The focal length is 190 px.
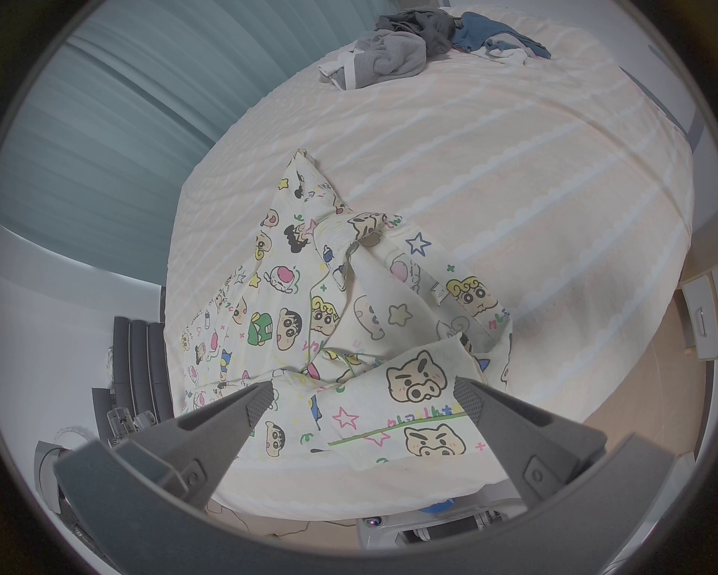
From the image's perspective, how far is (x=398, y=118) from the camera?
10.06 inches

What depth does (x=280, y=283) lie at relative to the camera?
0.262 metres

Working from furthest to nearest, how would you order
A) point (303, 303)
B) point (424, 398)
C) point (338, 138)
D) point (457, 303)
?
1. point (338, 138)
2. point (303, 303)
3. point (457, 303)
4. point (424, 398)

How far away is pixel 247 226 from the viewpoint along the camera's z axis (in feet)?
1.118

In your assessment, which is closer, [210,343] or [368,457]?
[368,457]

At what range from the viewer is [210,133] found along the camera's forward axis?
812mm

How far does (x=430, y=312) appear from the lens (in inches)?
6.43

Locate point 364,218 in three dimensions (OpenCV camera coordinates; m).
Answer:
(0.006, -0.068, 0.185)

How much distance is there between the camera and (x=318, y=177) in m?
0.234

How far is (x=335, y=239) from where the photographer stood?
18.6cm

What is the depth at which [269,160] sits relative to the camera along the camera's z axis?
1.227 ft

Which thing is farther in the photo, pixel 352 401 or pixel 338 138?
pixel 338 138

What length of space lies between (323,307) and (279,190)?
0.195m

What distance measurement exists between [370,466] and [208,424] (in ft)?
0.595

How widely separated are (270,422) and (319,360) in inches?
4.71

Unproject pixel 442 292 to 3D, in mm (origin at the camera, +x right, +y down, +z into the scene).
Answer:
(80, 4, 178)

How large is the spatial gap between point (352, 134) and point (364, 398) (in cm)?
39.0

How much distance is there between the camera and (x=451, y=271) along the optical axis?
178mm

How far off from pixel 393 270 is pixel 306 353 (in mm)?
135

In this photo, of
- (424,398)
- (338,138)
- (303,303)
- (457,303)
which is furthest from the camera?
(338,138)

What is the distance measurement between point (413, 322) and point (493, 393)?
10.4cm

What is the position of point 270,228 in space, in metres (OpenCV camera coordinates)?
(-0.134, -0.090, 0.271)

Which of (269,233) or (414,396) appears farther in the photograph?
(269,233)
